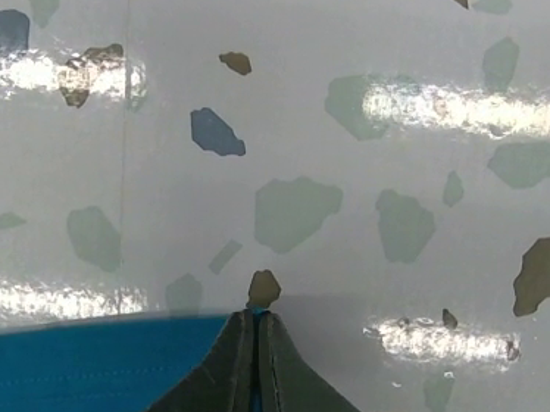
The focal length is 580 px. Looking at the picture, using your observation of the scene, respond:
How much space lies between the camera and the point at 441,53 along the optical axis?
0.464 ft

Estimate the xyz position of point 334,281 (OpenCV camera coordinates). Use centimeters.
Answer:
(1.6, 2.0, 15.2)

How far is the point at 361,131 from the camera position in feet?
0.476

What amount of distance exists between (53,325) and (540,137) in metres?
0.136

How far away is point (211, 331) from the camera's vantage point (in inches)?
6.09

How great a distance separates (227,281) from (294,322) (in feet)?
0.070

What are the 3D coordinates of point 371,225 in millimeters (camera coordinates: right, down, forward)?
(25, 5, 149)

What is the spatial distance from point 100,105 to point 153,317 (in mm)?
57

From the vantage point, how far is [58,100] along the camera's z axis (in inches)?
5.75

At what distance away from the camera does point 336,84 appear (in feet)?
0.470

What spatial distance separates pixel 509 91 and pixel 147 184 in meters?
0.092

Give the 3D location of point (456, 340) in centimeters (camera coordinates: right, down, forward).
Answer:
(4.9, 3.6, 15.3)

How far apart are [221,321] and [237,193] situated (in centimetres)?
3.5

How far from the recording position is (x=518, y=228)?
0.485 ft

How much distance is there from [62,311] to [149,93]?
0.209 ft

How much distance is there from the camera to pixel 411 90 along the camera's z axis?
143 millimetres

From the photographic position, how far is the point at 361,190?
0.147m

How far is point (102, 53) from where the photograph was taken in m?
0.144
